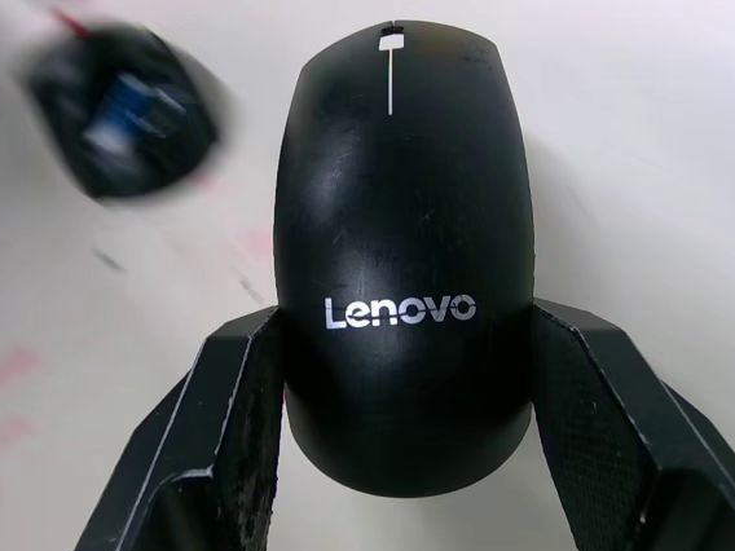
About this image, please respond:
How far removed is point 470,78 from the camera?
0.106 meters

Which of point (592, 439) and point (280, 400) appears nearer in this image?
point (592, 439)

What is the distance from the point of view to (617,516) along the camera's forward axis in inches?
2.42

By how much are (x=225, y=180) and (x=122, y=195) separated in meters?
0.039

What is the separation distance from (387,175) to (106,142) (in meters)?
0.138

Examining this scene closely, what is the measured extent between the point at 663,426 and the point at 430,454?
0.037 metres

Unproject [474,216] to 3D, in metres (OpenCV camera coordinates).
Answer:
(0.019, -0.011, 0.092)

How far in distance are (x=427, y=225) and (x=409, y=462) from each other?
4.0 cm

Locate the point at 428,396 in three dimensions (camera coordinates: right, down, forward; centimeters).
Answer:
(1.0, 2.0, 8.3)

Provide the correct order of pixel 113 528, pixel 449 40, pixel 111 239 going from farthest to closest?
1. pixel 111 239
2. pixel 449 40
3. pixel 113 528

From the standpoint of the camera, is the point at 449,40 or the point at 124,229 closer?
the point at 449,40

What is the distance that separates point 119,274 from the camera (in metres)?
0.176

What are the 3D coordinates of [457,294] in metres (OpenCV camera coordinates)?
(0.015, 0.003, 0.086)

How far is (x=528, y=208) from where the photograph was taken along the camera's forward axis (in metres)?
0.103

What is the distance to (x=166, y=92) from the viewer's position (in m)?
0.191

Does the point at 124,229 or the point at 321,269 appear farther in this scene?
the point at 124,229

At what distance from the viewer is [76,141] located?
186mm

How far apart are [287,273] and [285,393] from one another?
2.4cm

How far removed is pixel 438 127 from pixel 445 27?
0.033m

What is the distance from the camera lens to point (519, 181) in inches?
4.03

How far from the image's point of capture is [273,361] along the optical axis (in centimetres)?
8.7

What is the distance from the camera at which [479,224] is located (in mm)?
91

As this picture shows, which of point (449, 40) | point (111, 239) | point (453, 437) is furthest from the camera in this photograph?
point (111, 239)
